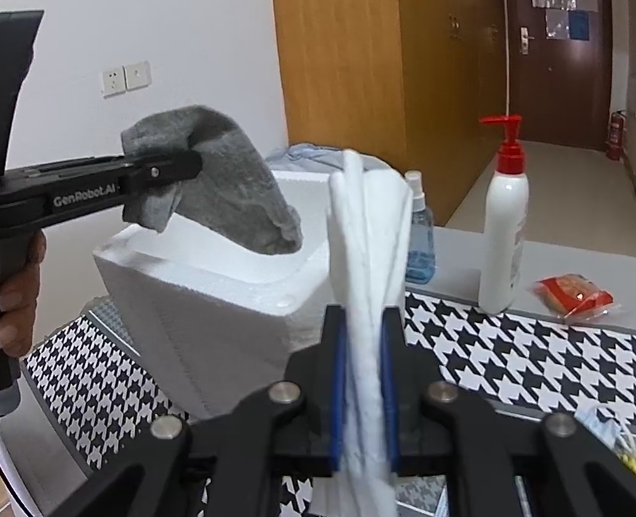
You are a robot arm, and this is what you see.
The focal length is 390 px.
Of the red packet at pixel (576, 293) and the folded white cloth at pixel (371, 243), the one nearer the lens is the folded white cloth.
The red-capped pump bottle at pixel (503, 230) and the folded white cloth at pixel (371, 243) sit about 0.250m from each other.
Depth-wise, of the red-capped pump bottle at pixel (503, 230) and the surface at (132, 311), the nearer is the surface at (132, 311).
